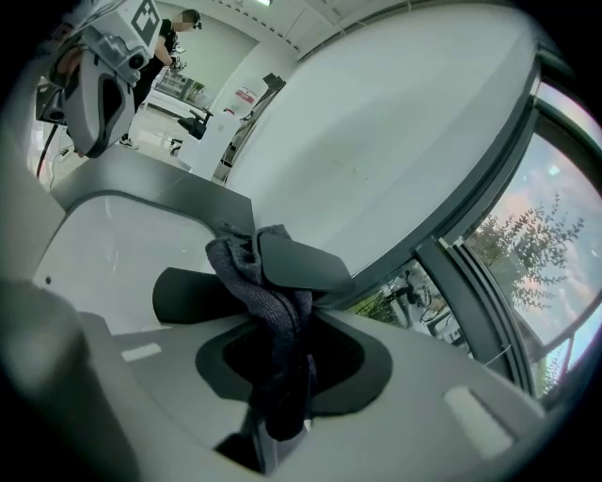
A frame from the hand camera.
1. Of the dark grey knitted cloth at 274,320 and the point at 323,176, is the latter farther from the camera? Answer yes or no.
yes
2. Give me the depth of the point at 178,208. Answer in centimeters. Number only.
26.0
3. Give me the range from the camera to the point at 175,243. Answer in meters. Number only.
0.220
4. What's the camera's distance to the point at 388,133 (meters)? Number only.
0.201
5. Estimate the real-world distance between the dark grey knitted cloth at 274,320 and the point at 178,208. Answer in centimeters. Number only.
33.5
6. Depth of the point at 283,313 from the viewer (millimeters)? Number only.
84
